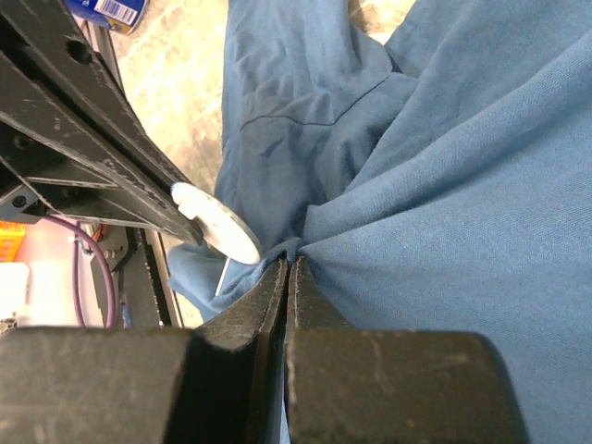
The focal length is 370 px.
How far away from the viewer does the clothing sit? A rough figure will do.
About 6in.

Does the clothing appear on the left or right relative to the tool tip?
Right.

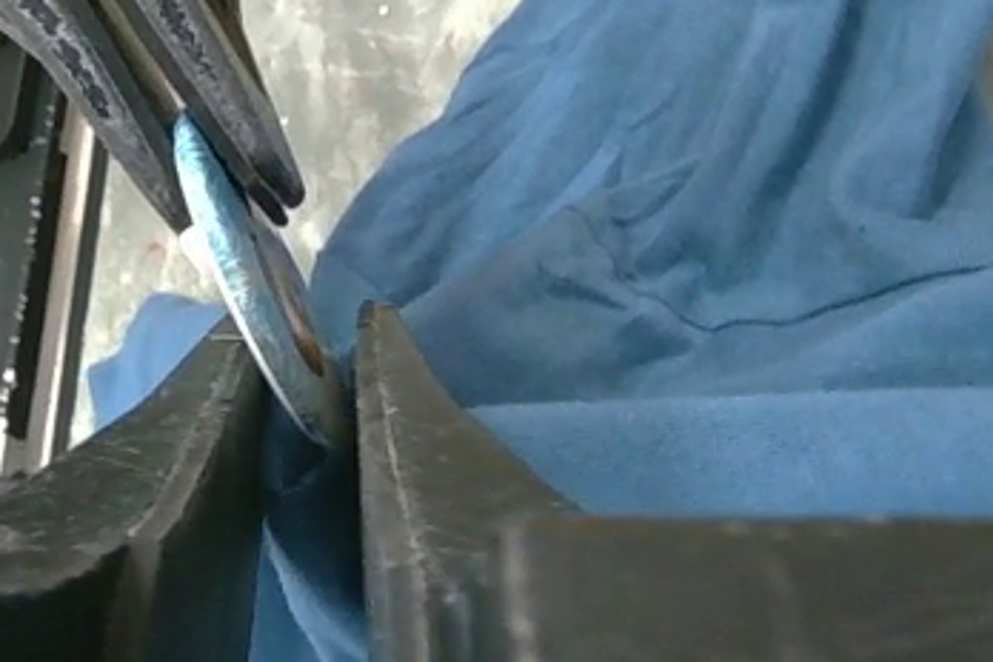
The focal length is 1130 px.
How far away from the viewer does the clothing sit? A rough figure will do.
About 8in.

Does the clothing appear on the left or right relative to the tool tip?
Right.

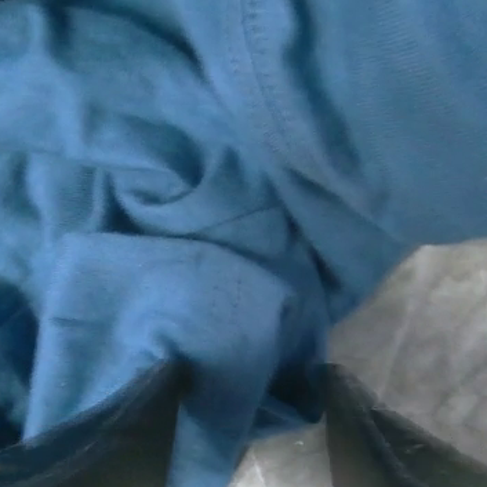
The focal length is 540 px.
How far away from the viewer does the clothing sit? A rough figure will do.
About 6in.

Does the clothing appear on the left or right relative to the tool tip?
Left.

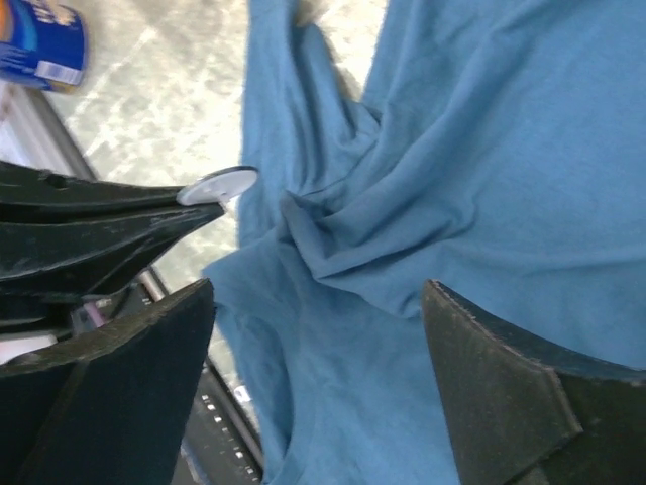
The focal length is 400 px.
How far away from the viewer does the clothing sit? A rough figure will do.
About 10in.

Does the clothing appear on the left or right relative to the tool tip?
Right.

